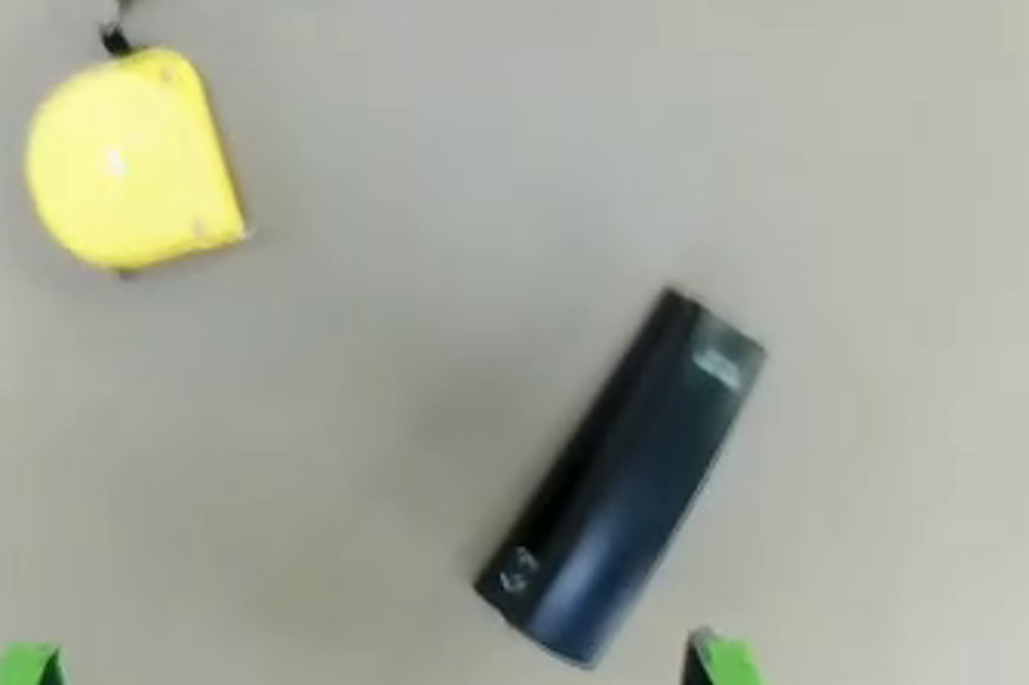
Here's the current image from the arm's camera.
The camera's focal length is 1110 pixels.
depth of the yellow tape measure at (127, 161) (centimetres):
32
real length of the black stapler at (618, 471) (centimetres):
11
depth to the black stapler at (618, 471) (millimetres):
322
